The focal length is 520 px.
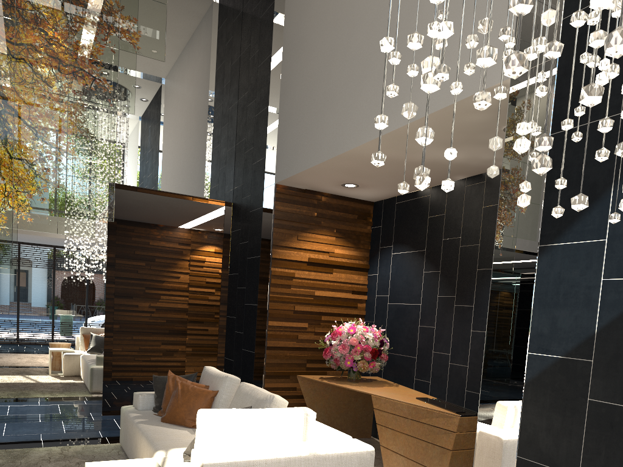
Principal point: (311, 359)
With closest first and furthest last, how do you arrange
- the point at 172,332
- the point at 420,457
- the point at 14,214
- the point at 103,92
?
1. the point at 420,457
2. the point at 103,92
3. the point at 14,214
4. the point at 172,332

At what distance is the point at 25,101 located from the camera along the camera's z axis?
4.93 meters

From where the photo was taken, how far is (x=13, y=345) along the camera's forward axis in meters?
5.91

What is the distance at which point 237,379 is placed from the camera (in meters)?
4.39

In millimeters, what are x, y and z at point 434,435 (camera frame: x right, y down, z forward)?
(958, 596, 4102)

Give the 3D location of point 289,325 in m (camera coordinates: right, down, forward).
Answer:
(-0.25, -0.39, 5.95)

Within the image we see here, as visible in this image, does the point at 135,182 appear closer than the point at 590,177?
No

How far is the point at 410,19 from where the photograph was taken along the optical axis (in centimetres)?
368

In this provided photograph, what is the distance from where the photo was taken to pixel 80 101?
5139 mm

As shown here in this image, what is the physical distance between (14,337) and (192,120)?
3.37 metres

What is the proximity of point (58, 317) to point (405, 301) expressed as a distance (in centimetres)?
398

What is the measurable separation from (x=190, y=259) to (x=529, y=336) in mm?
7846

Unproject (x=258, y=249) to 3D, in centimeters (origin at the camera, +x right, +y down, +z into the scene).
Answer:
(-61, -127, 608)

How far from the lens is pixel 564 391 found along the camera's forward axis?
2572 mm

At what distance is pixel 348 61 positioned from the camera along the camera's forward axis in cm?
439

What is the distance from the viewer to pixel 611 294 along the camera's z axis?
7.78 ft

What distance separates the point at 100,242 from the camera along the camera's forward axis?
20.4 ft

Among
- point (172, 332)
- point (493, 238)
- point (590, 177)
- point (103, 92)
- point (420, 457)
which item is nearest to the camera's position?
point (590, 177)

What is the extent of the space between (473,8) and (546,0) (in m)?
0.57

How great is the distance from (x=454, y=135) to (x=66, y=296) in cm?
459

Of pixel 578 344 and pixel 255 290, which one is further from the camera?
pixel 255 290

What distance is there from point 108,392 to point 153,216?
2.90m

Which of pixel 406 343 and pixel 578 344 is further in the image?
pixel 406 343
